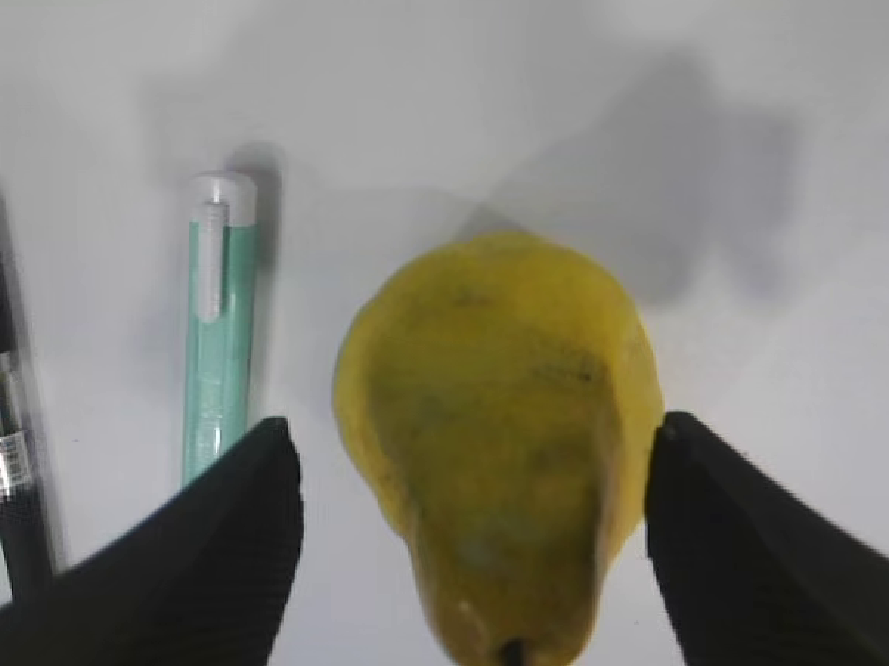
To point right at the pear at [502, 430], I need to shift 0.5 centimetres to the right and 0.7 centimetres up.
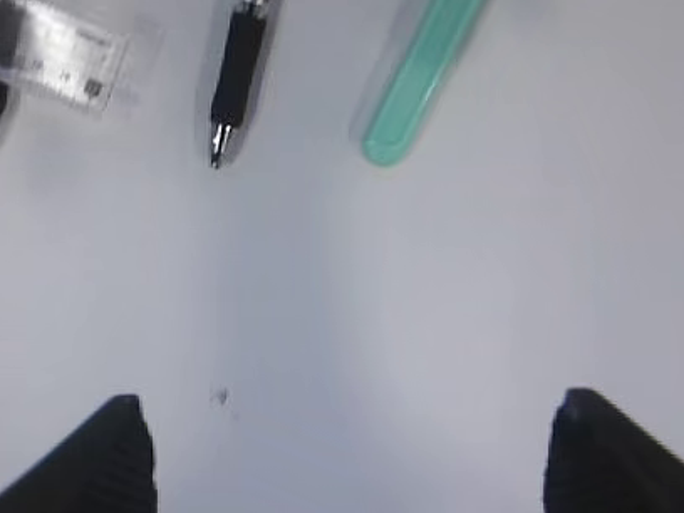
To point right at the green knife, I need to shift 3.8 centimetres to the right and 2.7 centimetres up.
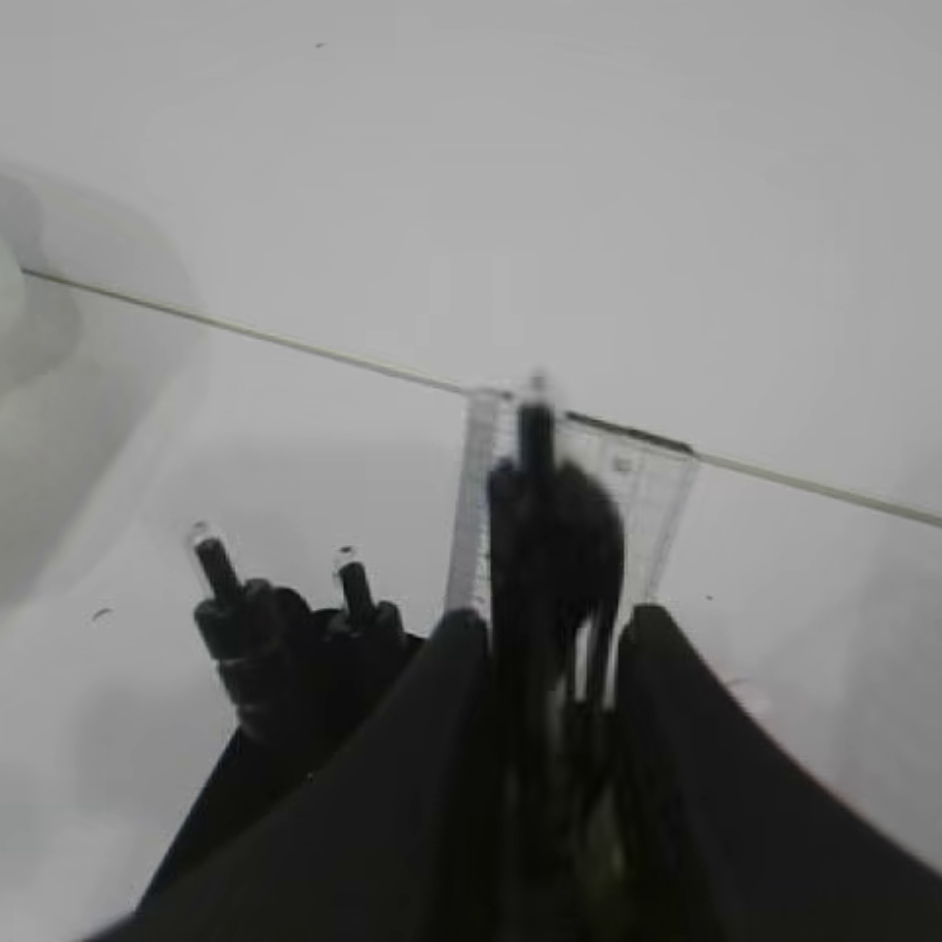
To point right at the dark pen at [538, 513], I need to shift 0.1 centimetres to the left and 2.0 centimetres up.
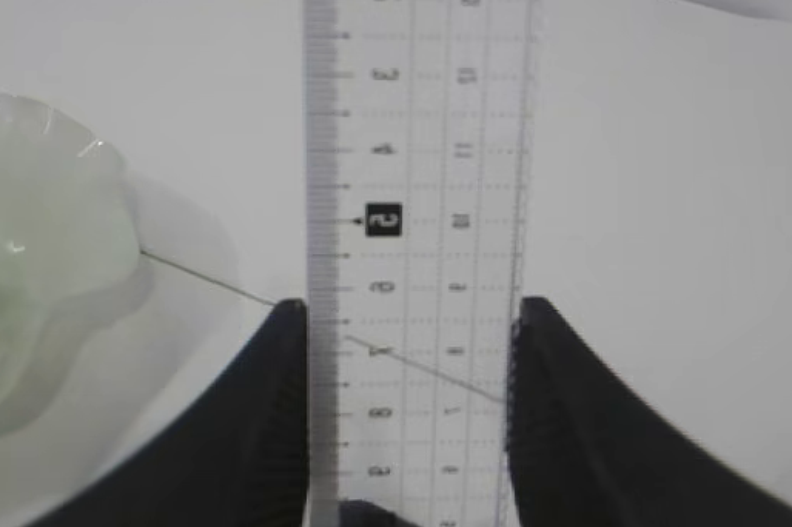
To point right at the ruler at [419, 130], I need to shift 0.2 centimetres to the right and 3.3 centimetres up.
